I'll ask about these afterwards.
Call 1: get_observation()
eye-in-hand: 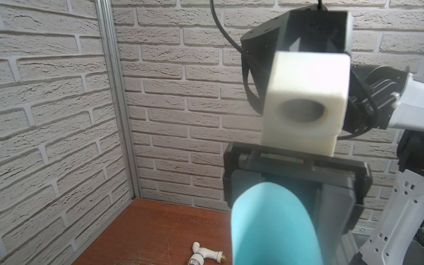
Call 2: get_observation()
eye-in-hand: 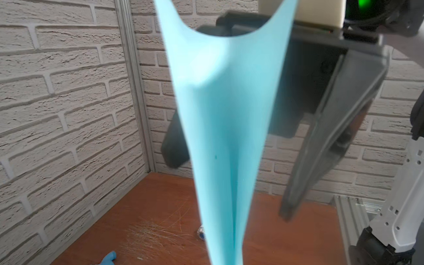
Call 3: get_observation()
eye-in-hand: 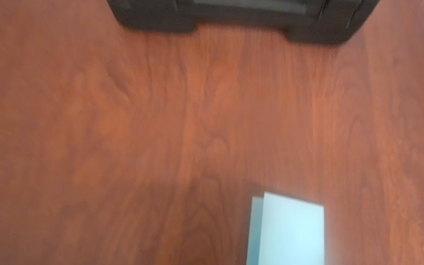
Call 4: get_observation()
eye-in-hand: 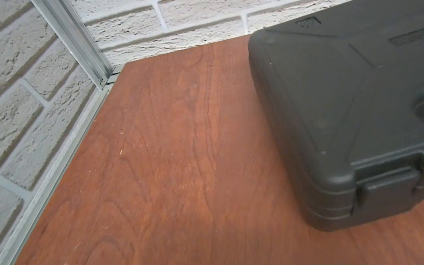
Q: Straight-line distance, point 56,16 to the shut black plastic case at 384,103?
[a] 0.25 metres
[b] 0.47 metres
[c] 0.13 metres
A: [b]
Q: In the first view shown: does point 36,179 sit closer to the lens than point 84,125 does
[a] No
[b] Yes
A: [b]
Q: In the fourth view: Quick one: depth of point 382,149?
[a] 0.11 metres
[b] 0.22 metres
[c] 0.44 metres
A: [a]
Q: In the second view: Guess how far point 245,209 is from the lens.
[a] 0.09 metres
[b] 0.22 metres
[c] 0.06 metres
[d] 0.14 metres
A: [a]
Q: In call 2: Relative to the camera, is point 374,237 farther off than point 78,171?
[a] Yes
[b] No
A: [b]
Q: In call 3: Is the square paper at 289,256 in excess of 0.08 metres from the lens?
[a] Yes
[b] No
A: [a]
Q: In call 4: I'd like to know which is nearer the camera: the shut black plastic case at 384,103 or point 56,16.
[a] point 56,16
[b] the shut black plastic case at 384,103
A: [b]
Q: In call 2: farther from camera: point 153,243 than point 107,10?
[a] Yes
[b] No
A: [b]
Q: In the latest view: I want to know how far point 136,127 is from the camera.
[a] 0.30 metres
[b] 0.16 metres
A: [a]
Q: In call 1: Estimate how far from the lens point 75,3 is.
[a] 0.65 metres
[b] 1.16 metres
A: [a]
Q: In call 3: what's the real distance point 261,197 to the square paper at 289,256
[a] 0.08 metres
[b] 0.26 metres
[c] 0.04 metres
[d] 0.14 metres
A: [c]
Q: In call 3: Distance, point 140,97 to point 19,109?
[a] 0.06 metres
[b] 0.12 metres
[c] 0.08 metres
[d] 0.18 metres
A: [c]
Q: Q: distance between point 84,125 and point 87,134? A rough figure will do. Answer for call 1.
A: 0.03 metres
